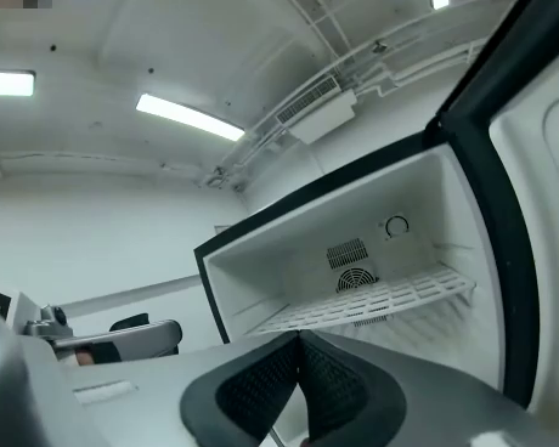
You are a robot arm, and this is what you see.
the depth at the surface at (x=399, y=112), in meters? Maybe 2.147 m.
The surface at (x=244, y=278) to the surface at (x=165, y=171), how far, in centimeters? That's roughly 313.4 cm.
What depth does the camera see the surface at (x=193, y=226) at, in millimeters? 3056 mm from the camera.
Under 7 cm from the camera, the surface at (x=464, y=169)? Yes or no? No.
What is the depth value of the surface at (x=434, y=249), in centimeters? Estimated at 27.6 cm.
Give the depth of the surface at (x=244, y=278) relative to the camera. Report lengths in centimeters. Its depth is about 35.8 cm.
